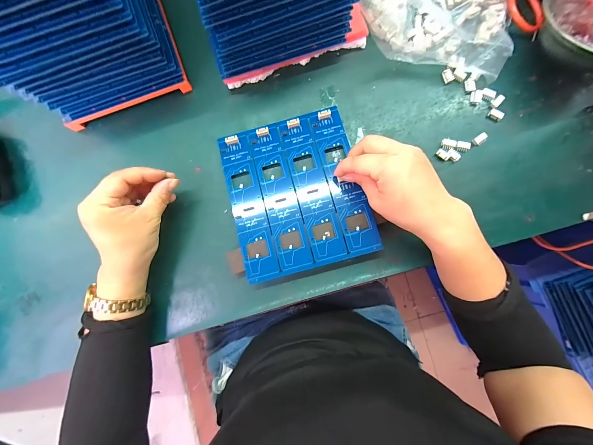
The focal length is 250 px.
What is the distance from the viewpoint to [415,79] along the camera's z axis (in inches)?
12.96

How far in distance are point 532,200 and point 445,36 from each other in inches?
9.16

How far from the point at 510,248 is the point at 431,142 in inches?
18.34

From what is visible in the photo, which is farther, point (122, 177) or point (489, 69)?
point (489, 69)

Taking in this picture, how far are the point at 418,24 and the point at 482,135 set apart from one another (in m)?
0.166

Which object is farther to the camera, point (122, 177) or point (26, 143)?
point (26, 143)

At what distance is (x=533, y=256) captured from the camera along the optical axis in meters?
0.590

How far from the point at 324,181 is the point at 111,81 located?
0.281 meters

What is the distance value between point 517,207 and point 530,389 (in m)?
0.195

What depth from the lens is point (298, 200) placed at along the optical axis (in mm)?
309

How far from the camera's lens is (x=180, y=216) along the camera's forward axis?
32.6 centimetres

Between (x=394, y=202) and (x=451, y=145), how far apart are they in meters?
0.147

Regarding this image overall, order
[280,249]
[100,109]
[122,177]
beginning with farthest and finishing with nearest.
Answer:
[100,109] → [280,249] → [122,177]

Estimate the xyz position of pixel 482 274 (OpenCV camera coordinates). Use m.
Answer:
(0.183, 0.051, 0.251)

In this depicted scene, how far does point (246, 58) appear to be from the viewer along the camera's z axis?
0.305m

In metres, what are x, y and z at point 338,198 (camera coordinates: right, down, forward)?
(0.050, -0.028, 0.304)

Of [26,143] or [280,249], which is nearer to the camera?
[280,249]

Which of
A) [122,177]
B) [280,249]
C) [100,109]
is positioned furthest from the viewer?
[100,109]

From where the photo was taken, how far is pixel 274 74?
13.24 inches

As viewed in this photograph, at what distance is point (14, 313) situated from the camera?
325mm

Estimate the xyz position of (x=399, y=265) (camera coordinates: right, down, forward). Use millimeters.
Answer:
(126, 53, 312)

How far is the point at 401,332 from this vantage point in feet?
1.350

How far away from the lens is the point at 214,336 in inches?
17.21
